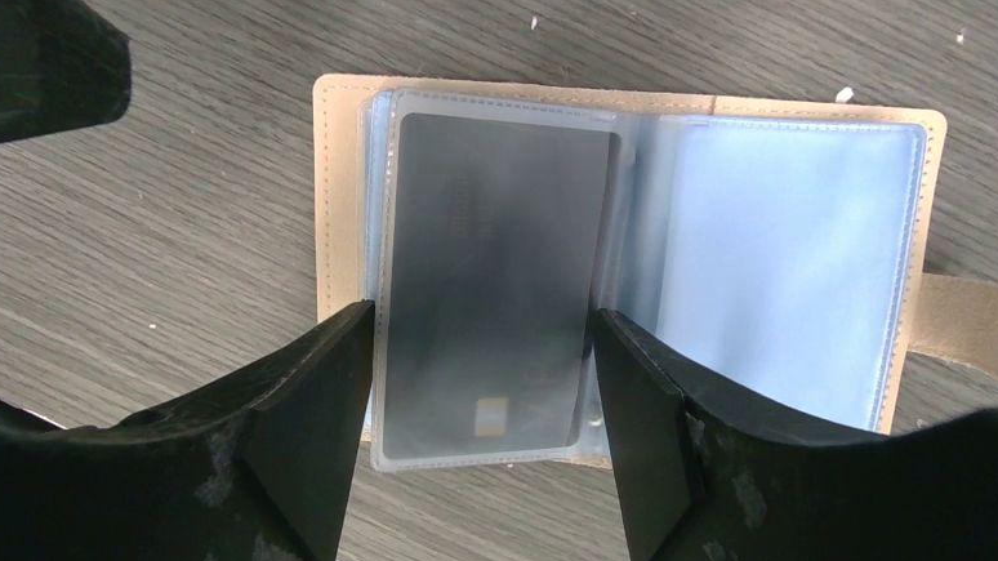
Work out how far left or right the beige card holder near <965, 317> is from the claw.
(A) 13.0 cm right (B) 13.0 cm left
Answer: (A)
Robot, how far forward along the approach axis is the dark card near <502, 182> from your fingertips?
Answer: 1.8 cm
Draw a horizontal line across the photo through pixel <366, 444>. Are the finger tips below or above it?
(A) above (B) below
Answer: (A)
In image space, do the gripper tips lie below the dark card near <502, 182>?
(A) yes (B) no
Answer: (A)
